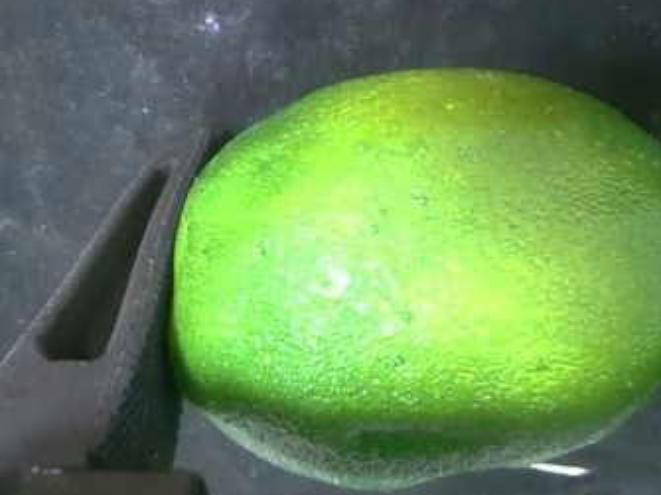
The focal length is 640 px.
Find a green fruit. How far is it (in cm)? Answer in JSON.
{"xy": [437, 275], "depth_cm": 7.4}
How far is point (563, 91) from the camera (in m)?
0.093
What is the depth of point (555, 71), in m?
0.112
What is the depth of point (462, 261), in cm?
7.4
